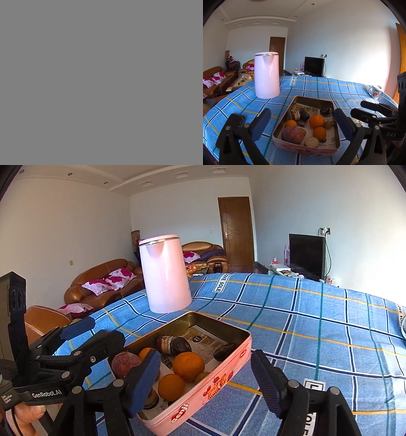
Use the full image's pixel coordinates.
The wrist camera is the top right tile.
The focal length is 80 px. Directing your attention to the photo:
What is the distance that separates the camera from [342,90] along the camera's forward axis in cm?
47.0

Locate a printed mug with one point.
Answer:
[375, 92]

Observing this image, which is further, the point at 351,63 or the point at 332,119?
the point at 351,63

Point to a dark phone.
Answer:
(236, 120)

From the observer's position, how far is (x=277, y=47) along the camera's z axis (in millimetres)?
3789

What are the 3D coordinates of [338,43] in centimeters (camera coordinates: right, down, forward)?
(77.4, -93.1, 133.3)

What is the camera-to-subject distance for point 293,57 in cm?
328.6

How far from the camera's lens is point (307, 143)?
138mm

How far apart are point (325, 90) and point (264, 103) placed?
13.63 inches

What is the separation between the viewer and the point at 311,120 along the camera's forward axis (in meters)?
0.207

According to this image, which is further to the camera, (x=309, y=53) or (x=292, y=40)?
(x=292, y=40)

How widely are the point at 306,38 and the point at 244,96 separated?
261.1 cm

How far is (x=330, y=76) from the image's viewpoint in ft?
5.612

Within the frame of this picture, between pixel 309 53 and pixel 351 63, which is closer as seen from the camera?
pixel 351 63

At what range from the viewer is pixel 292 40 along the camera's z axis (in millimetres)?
3184

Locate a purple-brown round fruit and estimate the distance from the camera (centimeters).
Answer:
(292, 135), 12.8 centimeters

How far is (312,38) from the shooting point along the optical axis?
2.030 meters

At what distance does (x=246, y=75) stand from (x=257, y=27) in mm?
3053

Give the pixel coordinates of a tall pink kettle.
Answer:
(267, 76)

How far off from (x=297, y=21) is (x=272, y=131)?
3.865m

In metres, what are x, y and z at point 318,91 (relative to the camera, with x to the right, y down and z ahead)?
(0.094, 0.030, 0.447)

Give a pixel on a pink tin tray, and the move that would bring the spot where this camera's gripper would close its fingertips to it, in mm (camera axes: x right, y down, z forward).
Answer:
(307, 149), offset (10, 91, -13)
